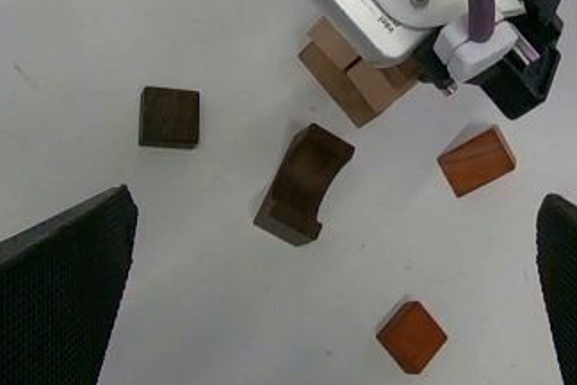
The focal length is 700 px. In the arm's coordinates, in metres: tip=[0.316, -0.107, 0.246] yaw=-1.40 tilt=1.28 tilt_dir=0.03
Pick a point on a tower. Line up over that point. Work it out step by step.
Tower: at (353, 77)
Going straight down, the gripper lands at: (152, 305)
Error right in the image ≈ 0.095 m
Error up in the image ≈ 0.131 m
Image right, in the arm's axes = (cos(yaw), sin(yaw)) = (cos(-1.40), sin(-1.40)) = (0.170, -0.985)
Image up, in the arm's axes = (-sin(yaw), cos(yaw)) = (0.985, 0.170)
Move = error right * image right + error up * image up = 0.095 * (0.170, -0.985) + 0.131 * (0.985, 0.170) = (0.145, -0.071) m
Goal = tip + move = (0.316, -0.107) + (0.145, -0.071) = (0.461, -0.178) m
Length of the move = sqrt(0.145^2 + (-0.071)^2) = 0.161 m
Already lined up (within 0.02 m)? 0.161 >= 0.02, so no
